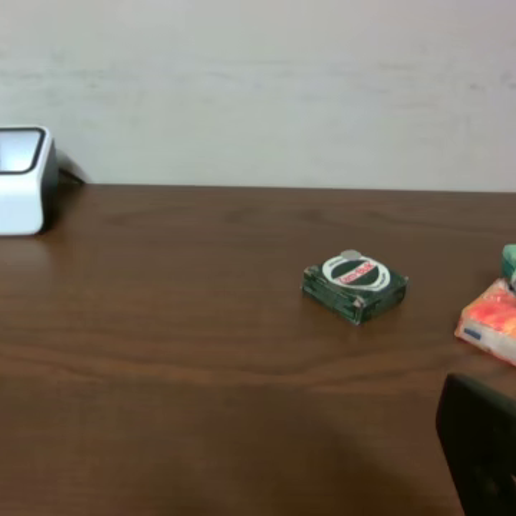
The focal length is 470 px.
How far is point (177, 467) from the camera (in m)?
0.27
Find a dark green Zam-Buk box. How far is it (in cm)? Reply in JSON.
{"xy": [353, 284], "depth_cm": 38.4}
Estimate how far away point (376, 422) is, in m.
0.29
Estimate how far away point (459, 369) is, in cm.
33.3
